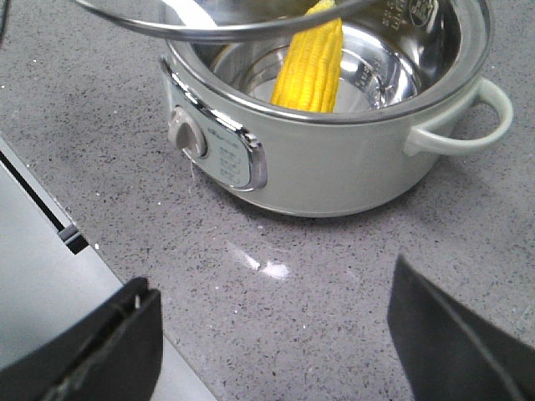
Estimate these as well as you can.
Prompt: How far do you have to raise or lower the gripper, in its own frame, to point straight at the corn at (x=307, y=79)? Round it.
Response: up: 4 cm

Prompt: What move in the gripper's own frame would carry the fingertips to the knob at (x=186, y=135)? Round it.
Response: left: 6 cm, up: 0 cm, forward: 19 cm

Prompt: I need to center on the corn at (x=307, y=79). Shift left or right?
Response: right

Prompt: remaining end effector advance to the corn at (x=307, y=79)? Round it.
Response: 23 cm

